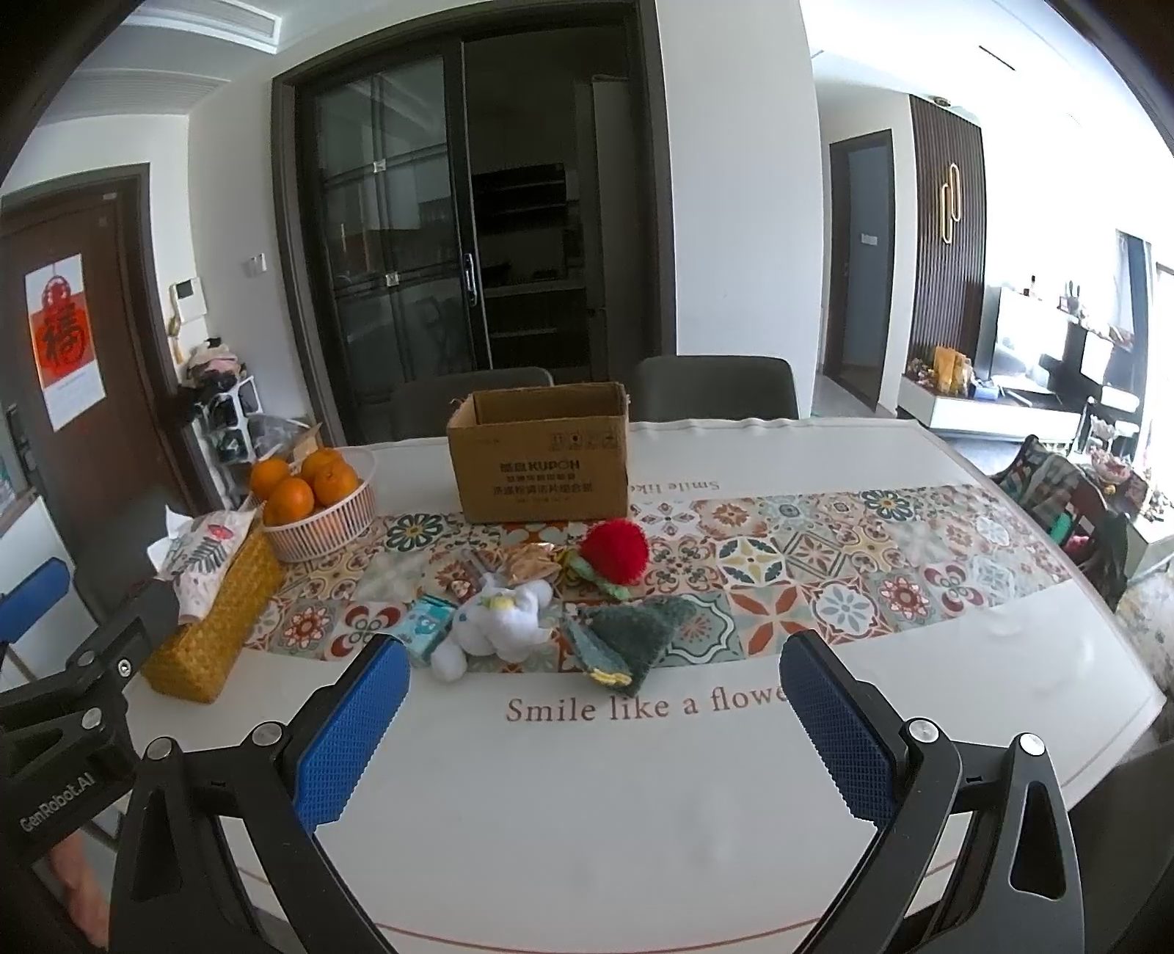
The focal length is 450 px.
Operator: Consider two statements: the small light-blue packet at (426, 624) is to the right of the red pompom flower at (615, 551), and the small light-blue packet at (426, 624) is to the left of the red pompom flower at (615, 551). Which statement holds, the second claim or the first claim? Return JSON.
Robot: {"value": "the second claim"}
Operator: Does dragging the woven tissue box at (213, 613) leftward take it away from the middle of the image? Return JSON.
Robot: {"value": "yes"}
Operator: Dragging the woven tissue box at (213, 613) to the left in the image: toward the centre or away from the centre? Return JSON.
Robot: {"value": "away from the centre"}
